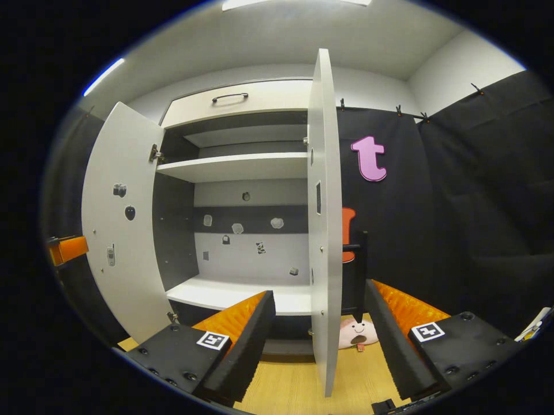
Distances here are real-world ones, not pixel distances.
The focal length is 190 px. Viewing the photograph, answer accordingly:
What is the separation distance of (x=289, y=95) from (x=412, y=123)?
0.960 ft

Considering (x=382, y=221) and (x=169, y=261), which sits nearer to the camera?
(x=169, y=261)

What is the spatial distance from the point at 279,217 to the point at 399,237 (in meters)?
0.203

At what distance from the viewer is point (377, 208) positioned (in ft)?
0.868

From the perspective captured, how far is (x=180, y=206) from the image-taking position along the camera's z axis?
19.7 cm

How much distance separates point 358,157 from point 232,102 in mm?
225

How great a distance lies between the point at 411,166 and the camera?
0.838 ft

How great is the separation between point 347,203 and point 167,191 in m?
0.251

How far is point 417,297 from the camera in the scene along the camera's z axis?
0.227 meters

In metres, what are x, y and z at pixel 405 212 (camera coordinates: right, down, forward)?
(0.211, 0.008, 0.253)

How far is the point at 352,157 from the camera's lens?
0.279 meters

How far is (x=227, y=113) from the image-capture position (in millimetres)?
141

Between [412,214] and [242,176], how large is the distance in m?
0.273

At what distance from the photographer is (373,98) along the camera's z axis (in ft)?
1.257

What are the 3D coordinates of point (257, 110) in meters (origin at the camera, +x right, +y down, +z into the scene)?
(-0.021, -0.094, 0.139)

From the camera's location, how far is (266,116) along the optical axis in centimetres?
14.9

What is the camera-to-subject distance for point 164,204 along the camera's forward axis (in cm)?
16.5

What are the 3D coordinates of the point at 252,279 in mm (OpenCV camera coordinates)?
(-34, 101, 216)

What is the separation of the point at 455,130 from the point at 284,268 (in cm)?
38.2

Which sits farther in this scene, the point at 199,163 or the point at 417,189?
the point at 417,189

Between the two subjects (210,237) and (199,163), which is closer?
(199,163)
